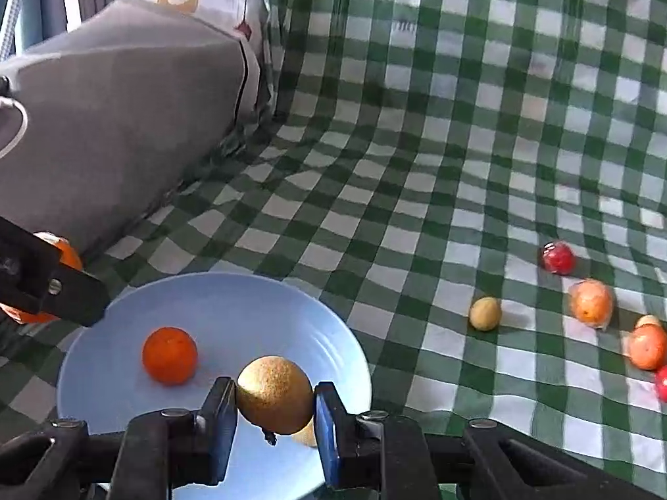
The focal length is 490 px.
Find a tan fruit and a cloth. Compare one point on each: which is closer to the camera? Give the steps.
Tan fruit: at (275, 393), depth ≈ 12.5 cm
Cloth: at (479, 100), depth ≈ 56.4 cm
Comparison: 12.5 < 56.4
Closer to the camera: tan fruit
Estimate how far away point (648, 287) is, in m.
0.402
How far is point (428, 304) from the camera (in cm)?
39.5
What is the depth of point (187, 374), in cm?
31.6
